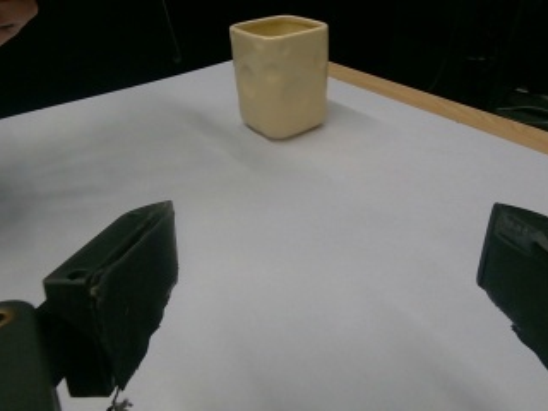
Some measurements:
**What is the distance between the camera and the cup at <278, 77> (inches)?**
Its depth is about 14.3 in.

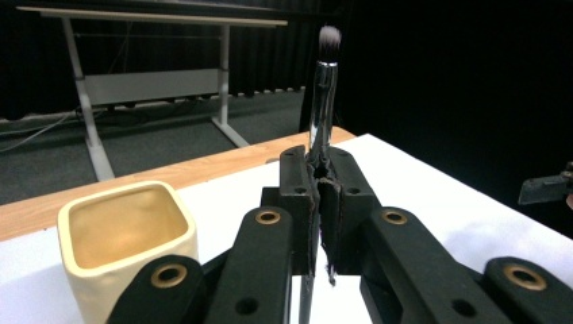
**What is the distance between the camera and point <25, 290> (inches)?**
Its depth is about 10.6 in.

